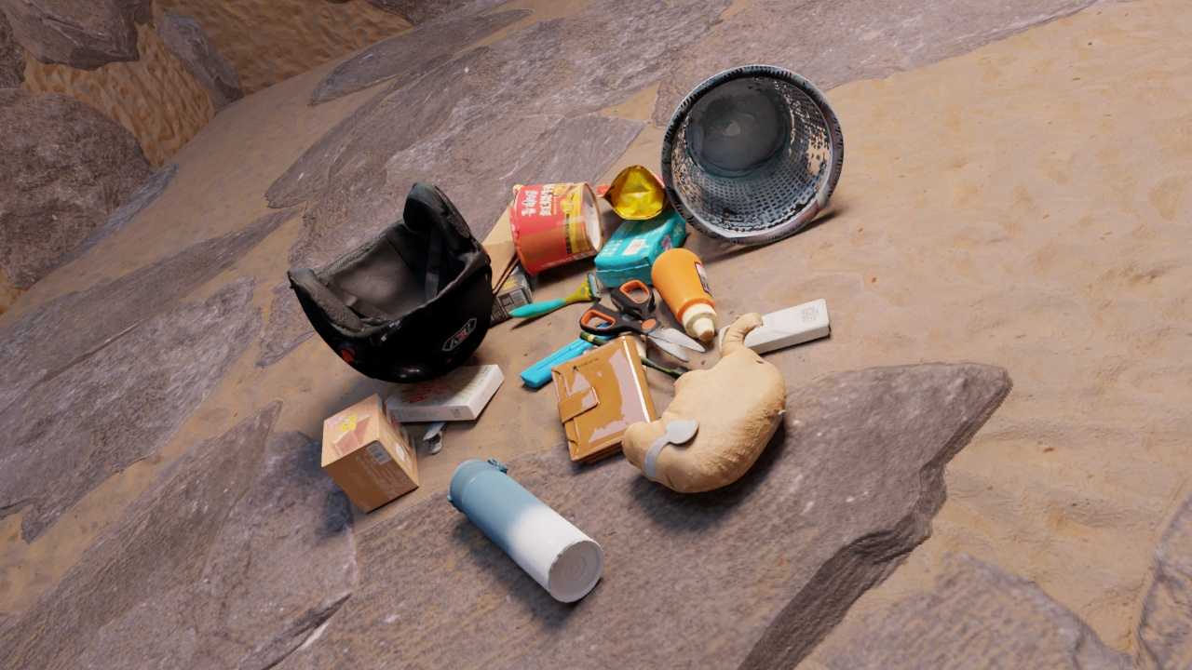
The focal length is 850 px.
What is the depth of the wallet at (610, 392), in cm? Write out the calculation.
Edges: (589, 351), (618, 451)
True size across the line of sight: about 11.7 cm
Apparent size = sqrt((618 - 589)^2 + (451 - 351)^2) = 104 px
Depth = focal length * true size / apparent size = 850 * 11.7 / 104 = 95.6 cm
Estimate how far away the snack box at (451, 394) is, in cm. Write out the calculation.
Edges: (385, 400), (496, 391)
True size across the line of sight: about 14.9 cm
Apparent size = sqrt((496 - 385)^2 + (400 - 391)^2) = 111 px
Depth = focal length * true size / apparent size = 850 * 14.9 / 111 = 114.1 cm
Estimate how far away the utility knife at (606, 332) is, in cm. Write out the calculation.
Edges: (522, 379), (641, 319)
True size across the line of sight: about 17.3 cm
Apparent size = sqrt((641 - 522)^2 + (379 - 319)^2) = 133 px
Depth = focal length * true size / apparent size = 850 * 17.3 / 133 = 110.6 cm
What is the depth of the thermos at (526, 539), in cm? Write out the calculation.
Edges: (459, 464), (594, 588)
True size across the line of sight: about 18.6 cm
Apparent size = sqrt((594 - 459)^2 + (588 - 464)^2) = 183 px
Depth = focal length * true size / apparent size = 850 * 18.6 / 183 = 86.4 cm
